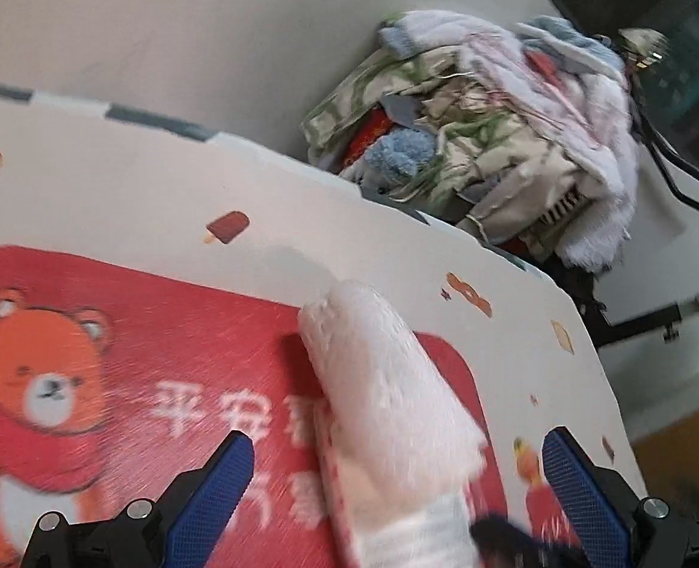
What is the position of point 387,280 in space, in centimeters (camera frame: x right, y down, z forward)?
(3.2, -0.3, 30.8)

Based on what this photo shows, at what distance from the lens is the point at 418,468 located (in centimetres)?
13.9

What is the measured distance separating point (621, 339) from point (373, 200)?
96.3 centimetres

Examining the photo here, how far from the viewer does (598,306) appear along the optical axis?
82.1cm

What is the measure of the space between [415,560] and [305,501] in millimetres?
68

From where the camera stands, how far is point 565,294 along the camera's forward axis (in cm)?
54.4

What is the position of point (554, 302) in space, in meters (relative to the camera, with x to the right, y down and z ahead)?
(0.304, 0.023, 0.491)

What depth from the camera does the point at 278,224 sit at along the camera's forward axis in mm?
280

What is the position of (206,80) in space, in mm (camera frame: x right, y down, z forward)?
(-380, -529, 805)

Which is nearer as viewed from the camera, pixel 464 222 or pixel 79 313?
pixel 79 313

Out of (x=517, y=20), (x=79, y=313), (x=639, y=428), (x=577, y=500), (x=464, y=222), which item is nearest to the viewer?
(x=577, y=500)

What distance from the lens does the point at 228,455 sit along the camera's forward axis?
9.6cm

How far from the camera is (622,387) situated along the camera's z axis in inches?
40.88

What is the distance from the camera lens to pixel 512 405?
0.967 feet

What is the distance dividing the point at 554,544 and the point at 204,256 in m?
0.296

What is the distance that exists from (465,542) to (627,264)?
131.2 cm

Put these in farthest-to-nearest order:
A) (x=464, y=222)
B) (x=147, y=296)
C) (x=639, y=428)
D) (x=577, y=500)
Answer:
(x=639, y=428), (x=464, y=222), (x=147, y=296), (x=577, y=500)

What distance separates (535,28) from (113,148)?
1.041 meters

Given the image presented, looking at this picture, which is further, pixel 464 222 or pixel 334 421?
pixel 464 222

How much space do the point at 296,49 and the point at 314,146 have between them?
0.918 ft

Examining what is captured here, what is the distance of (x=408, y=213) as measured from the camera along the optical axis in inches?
15.80

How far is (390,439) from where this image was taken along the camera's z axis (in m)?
0.144
